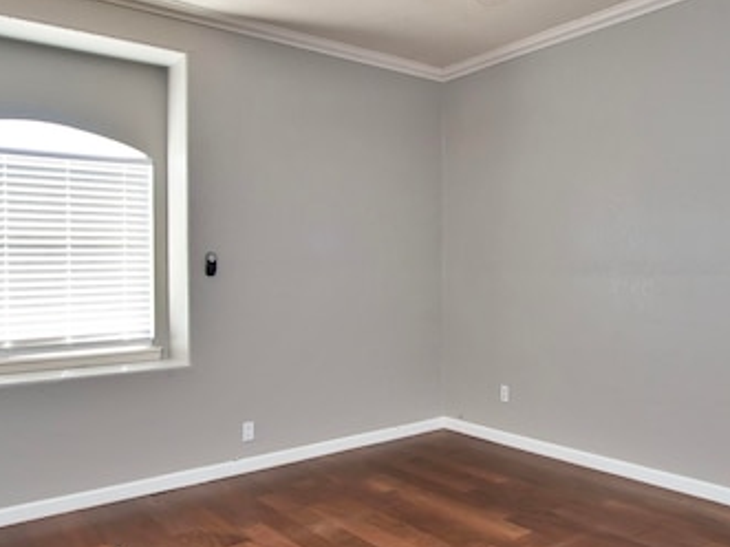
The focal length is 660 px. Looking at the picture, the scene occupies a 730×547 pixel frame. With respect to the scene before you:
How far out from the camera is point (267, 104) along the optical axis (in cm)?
435

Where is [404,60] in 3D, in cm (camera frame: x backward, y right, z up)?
(-488, 31, 155)

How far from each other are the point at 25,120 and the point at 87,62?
487 millimetres

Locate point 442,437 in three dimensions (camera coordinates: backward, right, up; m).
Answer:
(-4.88, 0.59, -1.22)

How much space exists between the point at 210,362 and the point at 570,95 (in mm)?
2797

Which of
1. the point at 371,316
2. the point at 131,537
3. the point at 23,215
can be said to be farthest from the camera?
the point at 371,316

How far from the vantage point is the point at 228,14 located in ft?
13.5

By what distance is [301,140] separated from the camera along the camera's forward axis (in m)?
4.48

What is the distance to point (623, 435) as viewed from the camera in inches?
151

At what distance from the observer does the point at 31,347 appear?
3912 mm

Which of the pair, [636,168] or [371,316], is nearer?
[636,168]

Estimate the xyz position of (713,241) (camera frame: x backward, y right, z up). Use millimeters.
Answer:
(-3371, 1882, 173)

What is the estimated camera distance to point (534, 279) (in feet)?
14.5

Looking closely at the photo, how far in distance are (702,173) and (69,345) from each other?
367 cm

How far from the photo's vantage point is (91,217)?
162 inches

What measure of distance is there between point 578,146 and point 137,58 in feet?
8.90

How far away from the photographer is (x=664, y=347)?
3596 mm

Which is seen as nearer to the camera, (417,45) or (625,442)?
(625,442)

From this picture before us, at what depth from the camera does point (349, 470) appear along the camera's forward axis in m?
4.17

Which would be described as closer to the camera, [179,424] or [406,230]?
[179,424]

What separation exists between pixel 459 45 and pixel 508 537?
316 cm

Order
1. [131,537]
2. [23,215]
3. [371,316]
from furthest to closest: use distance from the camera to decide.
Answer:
[371,316]
[23,215]
[131,537]

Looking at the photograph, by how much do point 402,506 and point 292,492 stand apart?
0.66 m
